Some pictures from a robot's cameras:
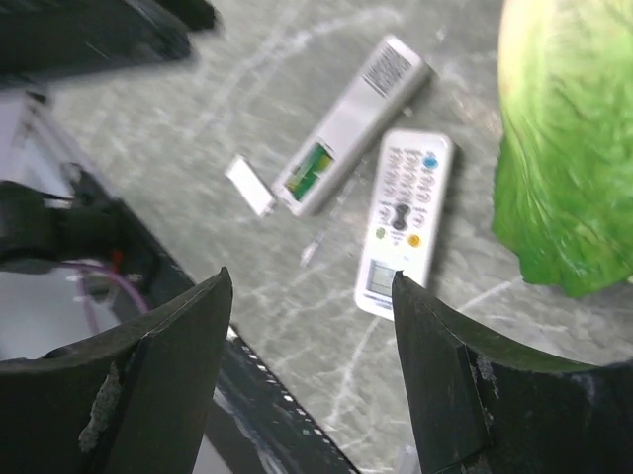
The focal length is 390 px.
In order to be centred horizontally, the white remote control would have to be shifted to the left.
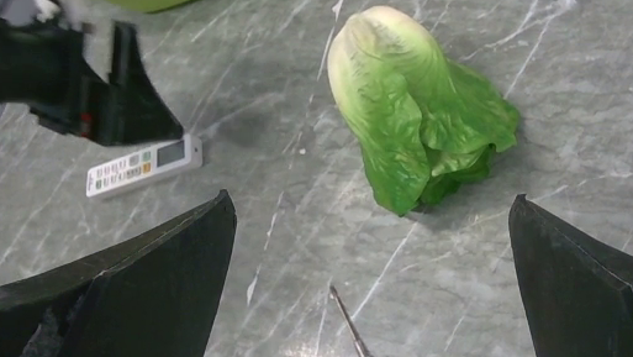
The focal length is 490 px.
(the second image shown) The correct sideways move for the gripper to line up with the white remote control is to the left.
